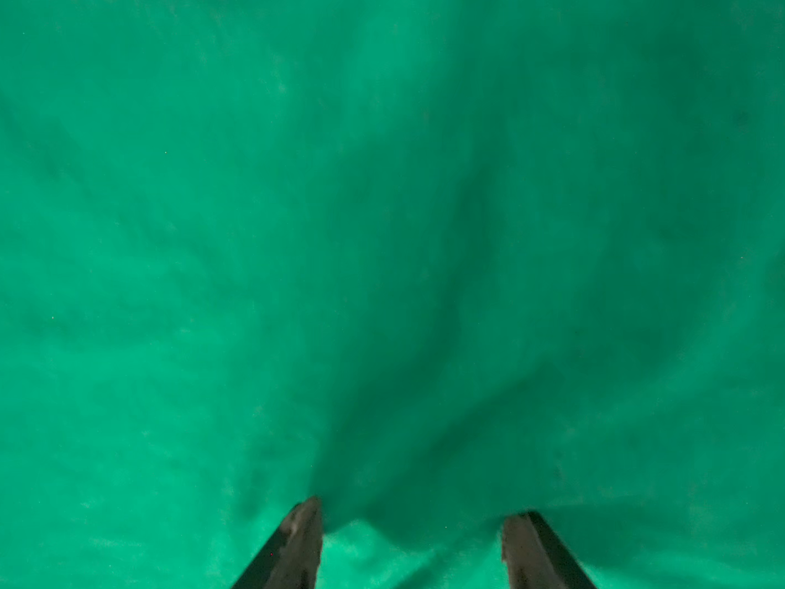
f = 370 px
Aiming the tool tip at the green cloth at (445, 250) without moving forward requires 0.6cm right and 6.5cm up.
